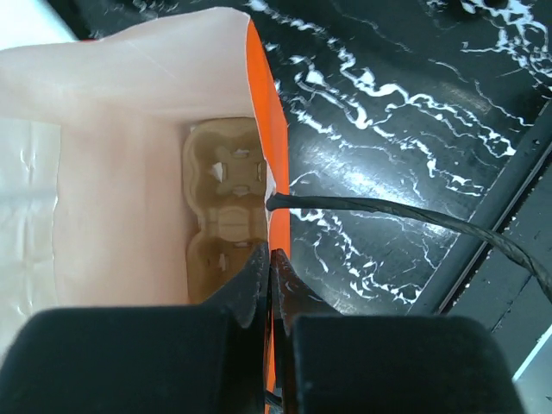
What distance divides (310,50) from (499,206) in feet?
0.98

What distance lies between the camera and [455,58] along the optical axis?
392mm

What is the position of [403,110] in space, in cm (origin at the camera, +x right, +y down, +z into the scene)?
(15.1, -11.9, 40.1)

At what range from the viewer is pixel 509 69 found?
392 mm

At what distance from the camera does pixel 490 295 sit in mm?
423

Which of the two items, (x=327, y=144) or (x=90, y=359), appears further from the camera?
(x=327, y=144)

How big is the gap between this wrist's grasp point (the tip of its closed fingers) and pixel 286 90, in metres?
0.30

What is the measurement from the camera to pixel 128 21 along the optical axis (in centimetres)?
39.4

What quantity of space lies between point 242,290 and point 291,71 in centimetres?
35.8

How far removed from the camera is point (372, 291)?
1.408ft

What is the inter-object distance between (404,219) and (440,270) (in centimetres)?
8.1

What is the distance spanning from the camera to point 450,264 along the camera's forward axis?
423 millimetres

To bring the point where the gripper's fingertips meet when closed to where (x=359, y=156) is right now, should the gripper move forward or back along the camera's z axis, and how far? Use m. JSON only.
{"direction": "forward", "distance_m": 0.259}

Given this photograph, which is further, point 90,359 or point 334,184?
point 334,184

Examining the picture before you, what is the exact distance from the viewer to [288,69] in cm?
39.8

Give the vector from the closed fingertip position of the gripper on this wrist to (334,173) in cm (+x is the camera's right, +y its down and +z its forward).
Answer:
(7.2, -6.4, 26.2)

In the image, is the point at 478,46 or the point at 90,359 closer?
the point at 90,359

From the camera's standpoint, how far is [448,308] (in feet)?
1.41

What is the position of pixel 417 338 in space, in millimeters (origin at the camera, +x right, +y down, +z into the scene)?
(14, 13, 34)

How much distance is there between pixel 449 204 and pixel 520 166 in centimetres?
9.6

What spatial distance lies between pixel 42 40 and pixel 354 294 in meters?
0.46

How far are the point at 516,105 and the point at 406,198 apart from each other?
16.9cm

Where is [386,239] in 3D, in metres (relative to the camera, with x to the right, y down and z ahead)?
(0.137, 0.037, 0.420)

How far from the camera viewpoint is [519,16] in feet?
1.26

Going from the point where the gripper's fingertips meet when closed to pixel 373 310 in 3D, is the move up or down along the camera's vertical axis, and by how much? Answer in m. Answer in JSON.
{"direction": "down", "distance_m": 0.109}
